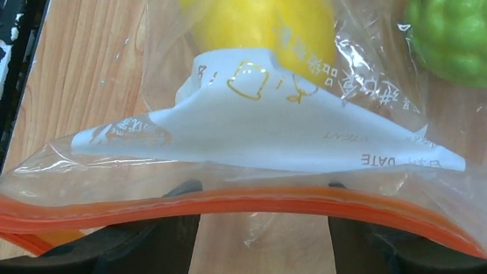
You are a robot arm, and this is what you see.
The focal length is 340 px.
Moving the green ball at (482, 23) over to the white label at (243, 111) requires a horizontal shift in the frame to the left.
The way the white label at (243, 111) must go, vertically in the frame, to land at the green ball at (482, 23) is up.
